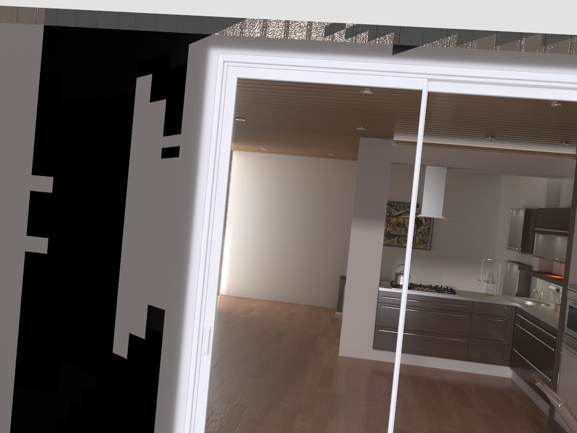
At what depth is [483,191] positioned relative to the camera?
28.8 feet

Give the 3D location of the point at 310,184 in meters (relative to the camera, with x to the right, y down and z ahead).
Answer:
(0.41, -0.58, 9.14)

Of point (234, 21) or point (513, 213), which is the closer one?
point (234, 21)

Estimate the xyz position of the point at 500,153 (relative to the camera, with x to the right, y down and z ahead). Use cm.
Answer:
(252, -75, 594)

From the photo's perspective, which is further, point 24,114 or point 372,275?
point 372,275

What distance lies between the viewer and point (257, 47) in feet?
9.07

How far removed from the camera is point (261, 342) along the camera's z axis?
642 cm

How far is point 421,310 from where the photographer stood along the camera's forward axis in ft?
19.6

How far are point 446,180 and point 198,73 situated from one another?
6.88 metres

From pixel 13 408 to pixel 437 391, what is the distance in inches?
156

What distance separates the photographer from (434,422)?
443 centimetres

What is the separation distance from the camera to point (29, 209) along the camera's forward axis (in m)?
2.94

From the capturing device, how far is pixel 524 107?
381 centimetres

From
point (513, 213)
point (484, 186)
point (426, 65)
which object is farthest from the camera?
point (484, 186)

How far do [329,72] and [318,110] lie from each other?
1965mm

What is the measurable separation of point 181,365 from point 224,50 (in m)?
1.79

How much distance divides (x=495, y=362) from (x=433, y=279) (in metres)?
3.07

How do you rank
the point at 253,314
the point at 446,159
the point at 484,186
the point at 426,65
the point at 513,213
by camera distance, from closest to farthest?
the point at 426,65 < the point at 446,159 < the point at 513,213 < the point at 253,314 < the point at 484,186

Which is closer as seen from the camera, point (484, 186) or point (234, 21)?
point (234, 21)

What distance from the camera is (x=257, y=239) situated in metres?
9.27

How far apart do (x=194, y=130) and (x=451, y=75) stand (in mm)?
1427

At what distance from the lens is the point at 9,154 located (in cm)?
295

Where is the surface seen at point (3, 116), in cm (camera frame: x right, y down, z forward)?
(-168, -59, 295)
